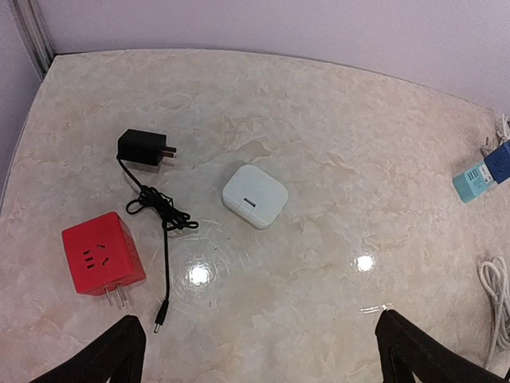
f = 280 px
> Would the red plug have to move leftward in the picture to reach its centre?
No
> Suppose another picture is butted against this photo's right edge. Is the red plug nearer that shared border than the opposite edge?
No
